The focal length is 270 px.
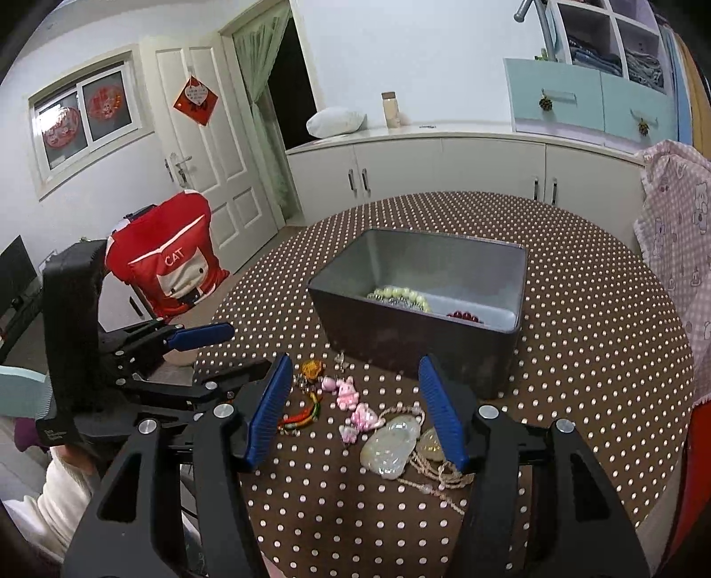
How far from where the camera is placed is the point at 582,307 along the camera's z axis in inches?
7.60

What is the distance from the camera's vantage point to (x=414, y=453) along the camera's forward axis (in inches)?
5.46

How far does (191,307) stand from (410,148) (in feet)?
3.260

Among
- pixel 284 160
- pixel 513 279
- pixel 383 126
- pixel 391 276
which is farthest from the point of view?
pixel 284 160

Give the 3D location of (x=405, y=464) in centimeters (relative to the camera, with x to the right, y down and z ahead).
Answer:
(3.0, 10.0, 13.4)

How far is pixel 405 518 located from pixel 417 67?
1547 mm

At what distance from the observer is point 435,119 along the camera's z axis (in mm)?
1156

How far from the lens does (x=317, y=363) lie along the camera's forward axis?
0.211 m

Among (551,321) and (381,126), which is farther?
(381,126)

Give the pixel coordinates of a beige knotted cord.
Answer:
(440, 476)

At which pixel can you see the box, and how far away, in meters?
(418, 328), 0.154 meters

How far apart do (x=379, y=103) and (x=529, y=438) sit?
5.207 ft

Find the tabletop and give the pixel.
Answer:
(600, 356)

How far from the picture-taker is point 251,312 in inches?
11.58

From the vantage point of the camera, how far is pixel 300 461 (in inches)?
5.99

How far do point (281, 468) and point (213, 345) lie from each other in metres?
0.160

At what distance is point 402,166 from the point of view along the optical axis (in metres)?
0.971

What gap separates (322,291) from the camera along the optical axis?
0.182m

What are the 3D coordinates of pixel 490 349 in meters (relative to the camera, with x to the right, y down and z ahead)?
(0.073, 0.031, 0.133)

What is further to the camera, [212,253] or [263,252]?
[263,252]
